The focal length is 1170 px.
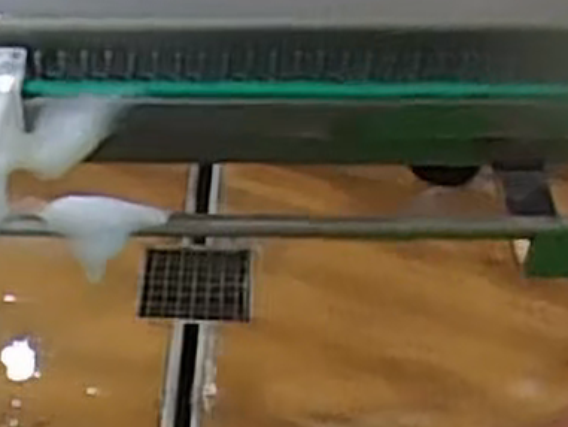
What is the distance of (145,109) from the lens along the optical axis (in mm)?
629

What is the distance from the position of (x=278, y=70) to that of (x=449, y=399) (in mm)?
1503

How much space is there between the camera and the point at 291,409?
1959 mm

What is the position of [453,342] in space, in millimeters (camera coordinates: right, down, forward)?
(298, 227, 2124)

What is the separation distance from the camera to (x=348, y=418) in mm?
1976

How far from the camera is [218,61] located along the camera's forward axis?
63.0 centimetres

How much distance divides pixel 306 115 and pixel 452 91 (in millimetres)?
79

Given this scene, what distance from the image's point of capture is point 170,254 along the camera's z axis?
2.216 meters

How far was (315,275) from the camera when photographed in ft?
7.467

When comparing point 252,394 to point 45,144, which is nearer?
point 45,144

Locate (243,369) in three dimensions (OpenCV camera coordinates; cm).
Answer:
(-7.0, 26.6, 201.5)

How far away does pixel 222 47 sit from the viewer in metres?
0.629

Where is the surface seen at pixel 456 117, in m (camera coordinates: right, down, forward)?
(0.094, -0.053, 0.650)

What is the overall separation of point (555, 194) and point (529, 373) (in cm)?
151.0

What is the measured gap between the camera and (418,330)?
2.105 metres

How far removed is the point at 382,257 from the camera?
2.262 m

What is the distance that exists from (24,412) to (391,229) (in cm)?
140.3

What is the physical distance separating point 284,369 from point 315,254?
0.346 meters

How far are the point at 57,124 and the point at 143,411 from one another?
1354mm

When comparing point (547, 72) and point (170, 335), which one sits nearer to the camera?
point (547, 72)
